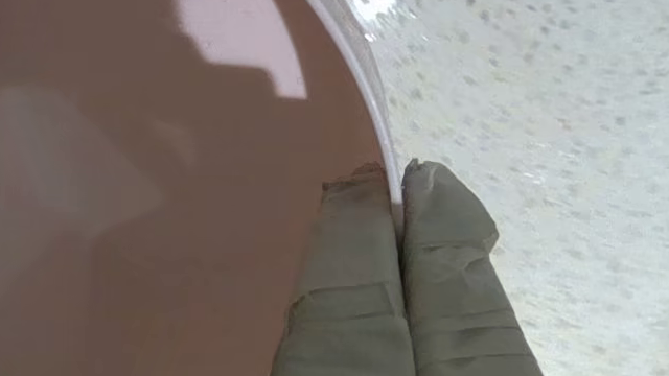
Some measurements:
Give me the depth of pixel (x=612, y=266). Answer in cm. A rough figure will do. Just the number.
29
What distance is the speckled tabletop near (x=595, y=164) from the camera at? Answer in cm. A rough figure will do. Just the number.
28
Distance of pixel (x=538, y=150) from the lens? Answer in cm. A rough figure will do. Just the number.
27
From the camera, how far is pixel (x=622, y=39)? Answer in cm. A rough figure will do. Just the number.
27
